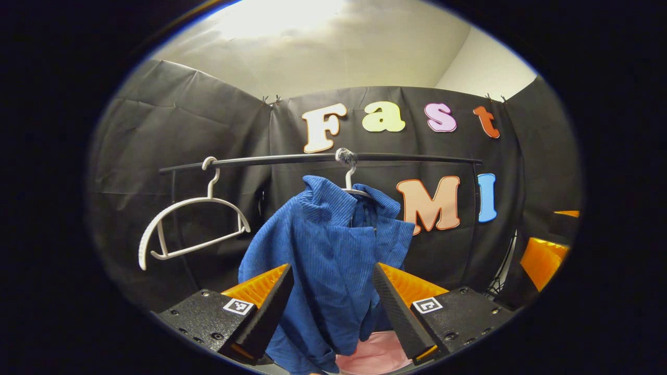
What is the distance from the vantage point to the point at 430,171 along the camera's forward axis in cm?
68.9

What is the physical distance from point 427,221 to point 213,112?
1.18m

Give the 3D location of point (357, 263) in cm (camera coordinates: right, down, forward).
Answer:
(3.5, 12.2, 22.1)

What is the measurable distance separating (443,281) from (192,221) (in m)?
1.20

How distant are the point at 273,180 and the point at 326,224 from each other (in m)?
0.78

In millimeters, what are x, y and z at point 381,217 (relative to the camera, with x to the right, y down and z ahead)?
(95, 62, 314)

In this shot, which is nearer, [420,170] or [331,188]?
[331,188]

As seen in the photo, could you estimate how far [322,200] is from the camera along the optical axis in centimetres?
23.3

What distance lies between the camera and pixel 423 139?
28.80 inches

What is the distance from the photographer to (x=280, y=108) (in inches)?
40.35

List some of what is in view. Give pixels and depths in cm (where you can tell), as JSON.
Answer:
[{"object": "blue shirt", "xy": [323, 260], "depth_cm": 20.0}, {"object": "pink hamper", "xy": [372, 357]}]

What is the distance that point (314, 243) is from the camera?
0.20 m

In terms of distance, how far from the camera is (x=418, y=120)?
0.75 metres

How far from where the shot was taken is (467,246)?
1.979 ft

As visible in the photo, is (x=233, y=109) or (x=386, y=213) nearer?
(x=386, y=213)

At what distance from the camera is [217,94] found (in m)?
0.57

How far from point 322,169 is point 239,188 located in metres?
0.44

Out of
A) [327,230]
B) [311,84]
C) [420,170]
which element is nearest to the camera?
[327,230]
